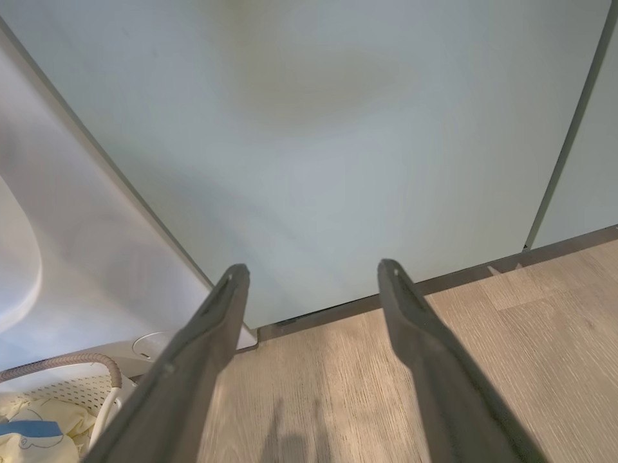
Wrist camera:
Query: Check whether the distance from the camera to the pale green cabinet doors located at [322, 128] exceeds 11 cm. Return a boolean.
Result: true
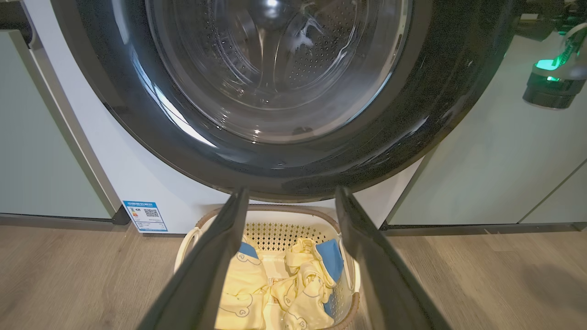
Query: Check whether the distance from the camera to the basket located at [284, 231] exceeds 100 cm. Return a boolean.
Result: false
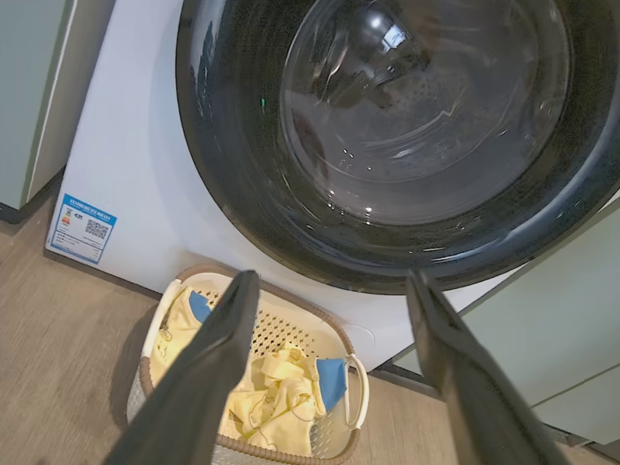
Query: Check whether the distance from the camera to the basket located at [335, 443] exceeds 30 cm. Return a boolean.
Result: true
